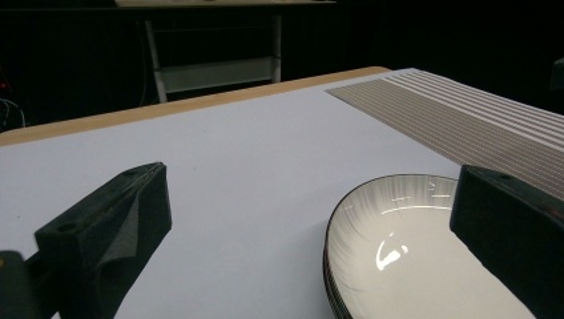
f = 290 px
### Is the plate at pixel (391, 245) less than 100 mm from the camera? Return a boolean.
false

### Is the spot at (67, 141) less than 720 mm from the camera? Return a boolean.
true

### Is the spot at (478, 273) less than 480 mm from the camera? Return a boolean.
true

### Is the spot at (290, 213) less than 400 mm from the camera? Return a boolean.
true

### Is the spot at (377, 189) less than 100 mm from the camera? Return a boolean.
false

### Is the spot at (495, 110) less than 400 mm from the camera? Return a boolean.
false

